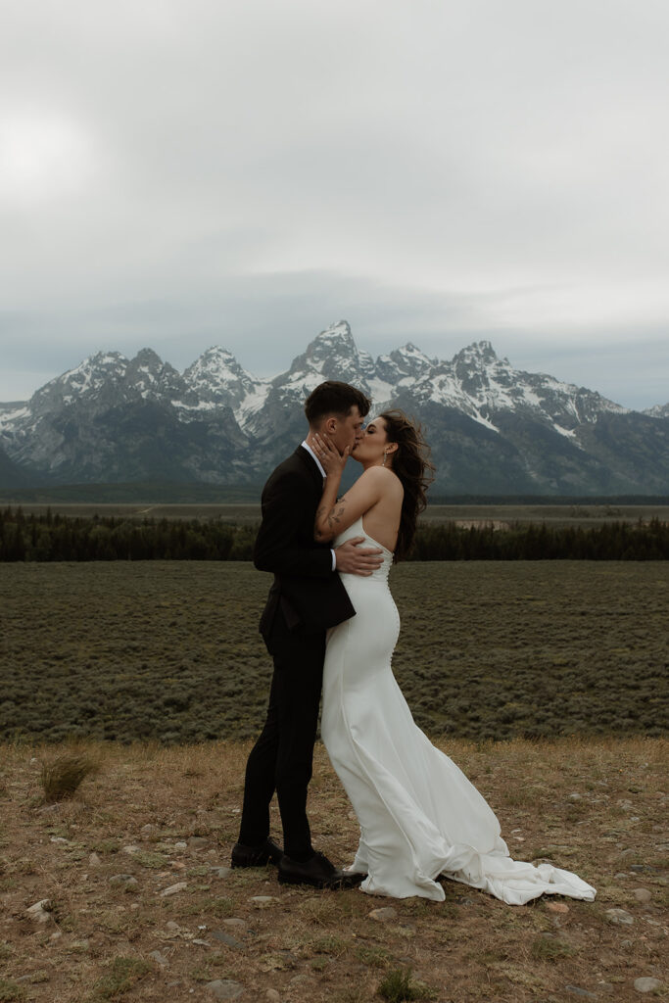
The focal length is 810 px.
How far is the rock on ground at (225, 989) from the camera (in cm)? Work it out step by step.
Endpoints: (206, 989), (244, 989)
True size ≈ 17.3 cm
Size in pixels = 244 - 206 = 38 px
Distance from the camera = focal length * true size / size in pixels = 810 * 17.3 / 38 = 368.8 cm
